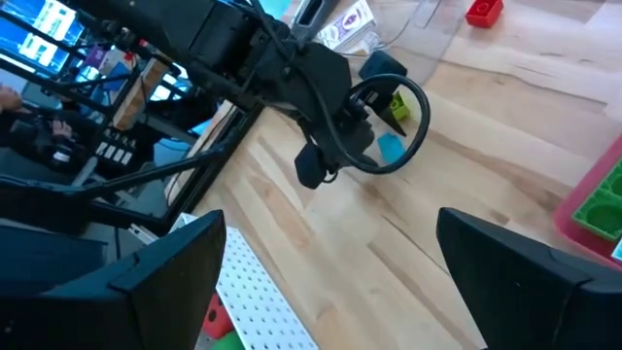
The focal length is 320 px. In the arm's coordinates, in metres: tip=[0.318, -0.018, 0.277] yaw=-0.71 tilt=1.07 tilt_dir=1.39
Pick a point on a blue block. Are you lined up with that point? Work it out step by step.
Blue block: at (390, 147)
Spot straight below the gripper: (526, 301)
Error right in the picture ≈ -0.096 m
Error up in the picture ≈ 0.194 m
Picture right, in the arm's axes = (cos(yaw), sin(yaw)) = (cos(-0.71), sin(-0.71)) = (0.758, -0.652)
Picture up, in the arm's axes = (-sin(yaw), cos(yaw)) = (0.652, 0.758)
Move = error right · picture right + error up · picture up = -0.096 · (0.758, -0.652) + 0.194 · (0.652, 0.758) = (0.054, 0.210) m
Target = tip + move = (0.318, -0.018) + (0.054, 0.210) = (0.372, 0.192) m
Length of the move = √(0.054² + 0.210²) = 0.217 m
Lined up (within 0.02 m)? 0.217 ≥ 0.02, so no
